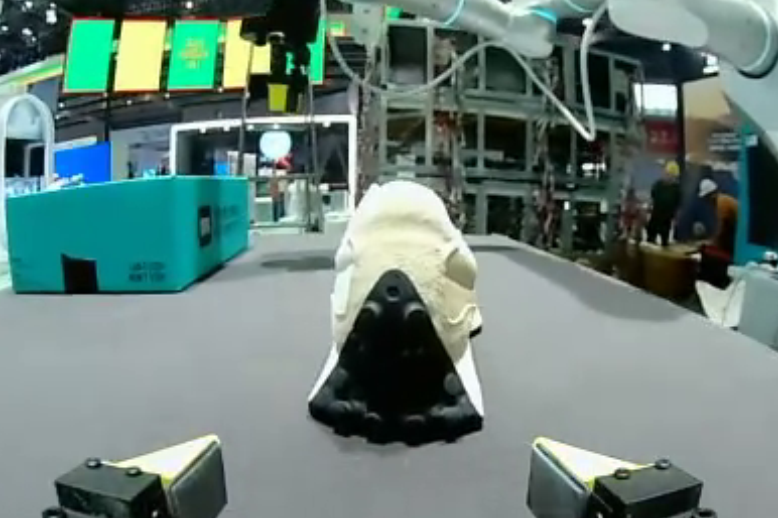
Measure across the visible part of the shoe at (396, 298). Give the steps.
Actual span ~ 12.6 cm
Edges: (396, 182), (396, 440)
Span in the image = 440 - 182 = 258 px
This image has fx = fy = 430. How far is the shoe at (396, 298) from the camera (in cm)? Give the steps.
Depth = focal length * actual span / span in the image = 430 * 12.6 / 258 = 21.0 cm
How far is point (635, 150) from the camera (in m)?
2.40
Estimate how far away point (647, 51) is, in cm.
403.7
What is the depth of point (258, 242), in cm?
87.5
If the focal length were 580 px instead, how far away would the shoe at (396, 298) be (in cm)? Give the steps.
Depth = focal length * actual span / span in the image = 580 * 12.6 / 258 = 28.3 cm
